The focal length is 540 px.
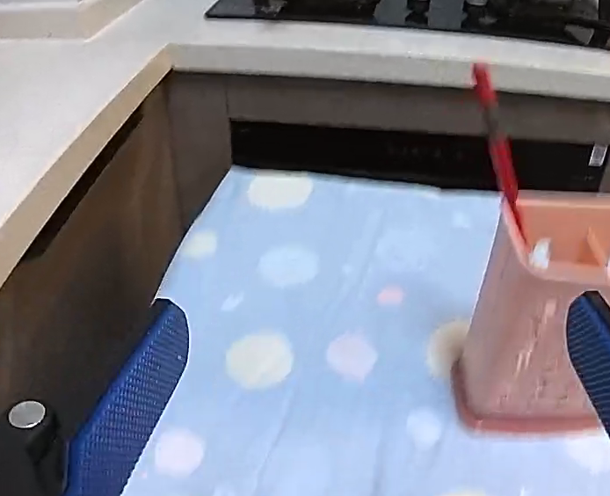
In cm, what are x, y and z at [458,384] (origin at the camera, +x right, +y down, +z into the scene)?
(10.1, 9.6, 35.1)

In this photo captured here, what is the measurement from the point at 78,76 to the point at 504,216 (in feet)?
1.792

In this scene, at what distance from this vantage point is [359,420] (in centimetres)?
33.4

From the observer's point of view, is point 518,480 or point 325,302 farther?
point 325,302

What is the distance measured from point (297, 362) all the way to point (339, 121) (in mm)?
468

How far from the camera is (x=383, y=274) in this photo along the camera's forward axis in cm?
43.5

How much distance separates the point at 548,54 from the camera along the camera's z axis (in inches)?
27.25

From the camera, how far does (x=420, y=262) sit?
0.442 meters

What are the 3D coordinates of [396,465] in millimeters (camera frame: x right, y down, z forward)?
(51, 134, 309)

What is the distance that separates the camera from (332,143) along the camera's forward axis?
2.576 feet

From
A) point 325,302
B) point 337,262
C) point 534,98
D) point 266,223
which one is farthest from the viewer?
point 534,98

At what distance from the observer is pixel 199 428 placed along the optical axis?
1.074 feet

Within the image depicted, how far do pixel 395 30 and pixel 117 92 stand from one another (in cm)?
42.1

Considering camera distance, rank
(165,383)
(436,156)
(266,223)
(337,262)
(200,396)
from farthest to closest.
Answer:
(436,156) > (266,223) > (337,262) > (200,396) > (165,383)

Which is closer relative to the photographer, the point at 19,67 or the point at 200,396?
the point at 200,396

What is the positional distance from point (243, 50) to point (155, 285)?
0.368 meters

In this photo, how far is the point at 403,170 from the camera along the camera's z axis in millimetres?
803

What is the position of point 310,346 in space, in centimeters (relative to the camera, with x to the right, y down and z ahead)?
(0.3, 7.0, 38.1)

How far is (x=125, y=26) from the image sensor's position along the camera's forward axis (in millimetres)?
749

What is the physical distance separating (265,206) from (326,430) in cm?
23.4

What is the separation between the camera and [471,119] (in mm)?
728

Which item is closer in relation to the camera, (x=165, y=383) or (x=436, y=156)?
(x=165, y=383)

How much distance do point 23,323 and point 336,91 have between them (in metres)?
0.503
